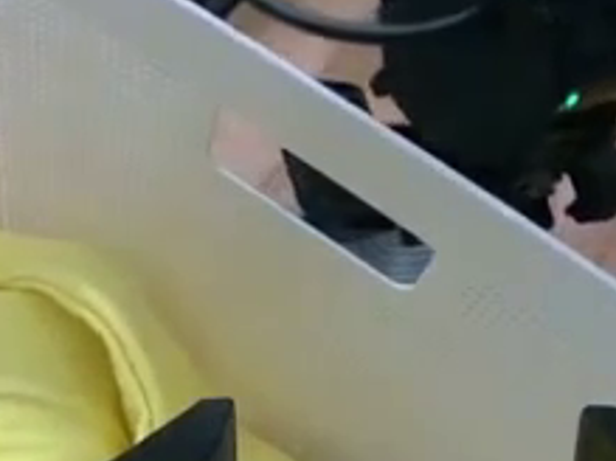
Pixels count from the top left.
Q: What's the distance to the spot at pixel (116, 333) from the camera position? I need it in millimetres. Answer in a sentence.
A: The spot at pixel (116, 333) is at a depth of 288 mm.
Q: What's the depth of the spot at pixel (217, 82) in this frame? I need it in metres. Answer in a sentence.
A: From where the picture was taken, the spot at pixel (217, 82) is about 0.276 m away.
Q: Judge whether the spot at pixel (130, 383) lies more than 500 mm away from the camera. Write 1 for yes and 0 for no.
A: 0
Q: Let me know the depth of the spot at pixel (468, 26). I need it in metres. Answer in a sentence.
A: The z-distance from the camera to the spot at pixel (468, 26) is 0.340 m.
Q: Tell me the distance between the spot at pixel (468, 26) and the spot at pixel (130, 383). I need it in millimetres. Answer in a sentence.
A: The distance from the spot at pixel (468, 26) to the spot at pixel (130, 383) is 177 mm.
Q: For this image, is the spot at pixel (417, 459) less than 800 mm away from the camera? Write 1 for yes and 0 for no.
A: 1
